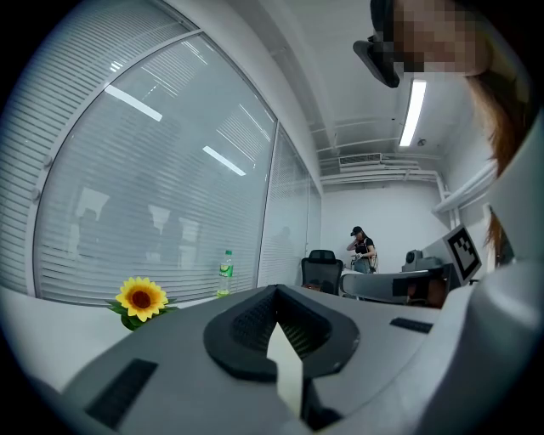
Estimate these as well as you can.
Comparing the spot at [260, 203] with the spot at [308, 154], the nearer to the camera is the spot at [260, 203].
The vector from the spot at [260, 203] to the spot at [292, 123] has a length of 1.4 m.
As the crow flies, the spot at [303, 268] to the spot at [303, 227] is 0.5 m.
The depth of the spot at [245, 251] is 0.8 m.
Relative to the camera, the spot at [318, 256] sits at a depth of 1.5 m.
The scene depth at the spot at [292, 123] is 1.5 m.
